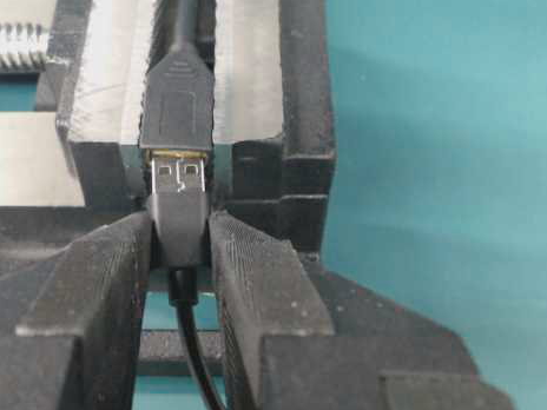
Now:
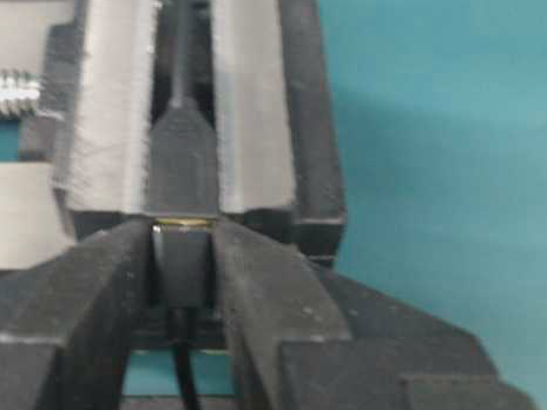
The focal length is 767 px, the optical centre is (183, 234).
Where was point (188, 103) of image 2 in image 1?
[187, 47]
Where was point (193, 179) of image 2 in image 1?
[190, 114]
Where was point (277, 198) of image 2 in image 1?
[268, 133]
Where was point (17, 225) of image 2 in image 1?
[27, 167]
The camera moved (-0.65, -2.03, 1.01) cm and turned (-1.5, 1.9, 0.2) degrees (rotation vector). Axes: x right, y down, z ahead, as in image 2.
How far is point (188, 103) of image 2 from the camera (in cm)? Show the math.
Match in image 1: (187, 47)
Lens distortion: small
Without the rotation = (187, 47) rotated by (1.5, -1.9, -0.2) degrees = (161, 26)
Shift in y = 26 - 103 = -77 px
Pixels from centre = 26 - 234 = -208 px
Depth = (focal length × move down - pixels from centre × move ahead) / shift = (767 × (-2.03) - (-208) × 1.01) / (-77) = (-1557.01 - (-210.08)) / (-77) = -1346.93 / (-77) = 17.5 cm
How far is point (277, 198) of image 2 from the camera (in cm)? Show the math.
Match in image 1: (268, 133)
Lens distortion: small
Without the rotation = (268, 133) rotated by (1.5, -1.9, -0.2) degrees = (242, 113)
Shift in y = 113 - 198 = -85 px
Pixels from centre = 113 - 234 = -121 px
Depth = (focal length × move down - pixels from centre × move ahead) / shift = (767 × (-2.03) - (-121) × 1.01) / (-85) = (-1557.01 - (-122.21)) / (-85) = -1434.8 / (-85) = 16.9 cm
